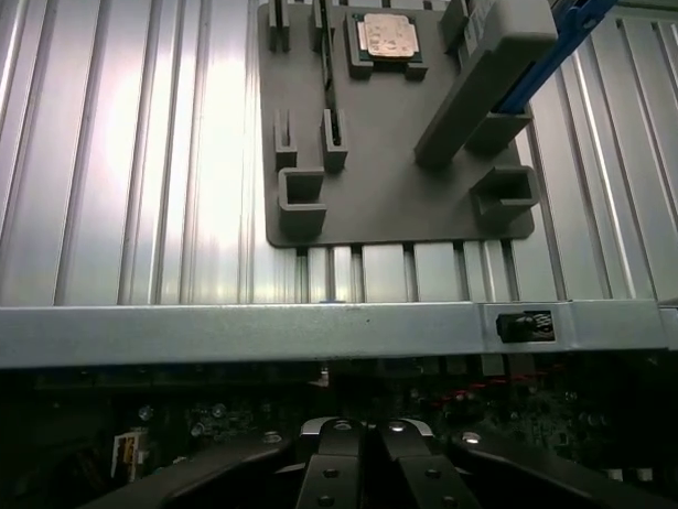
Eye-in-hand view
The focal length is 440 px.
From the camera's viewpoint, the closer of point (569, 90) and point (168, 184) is point (168, 184).
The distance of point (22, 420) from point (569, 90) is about 18.3 inches.
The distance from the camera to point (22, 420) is 6.2 inches.
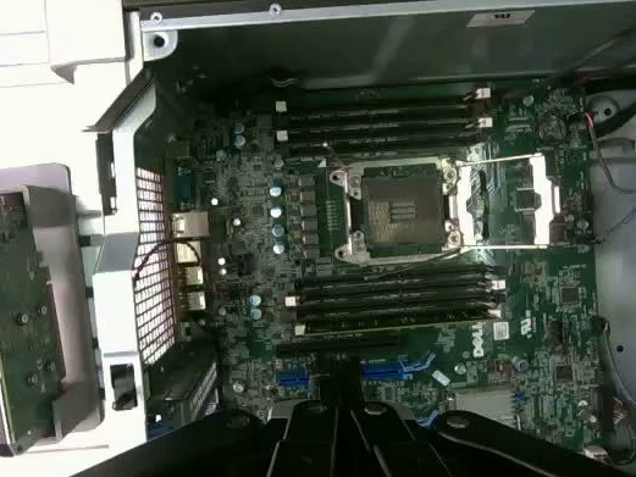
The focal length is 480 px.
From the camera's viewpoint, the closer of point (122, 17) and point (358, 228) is point (122, 17).
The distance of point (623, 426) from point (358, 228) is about 10.0 inches.
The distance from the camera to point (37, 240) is 14.2 inches.
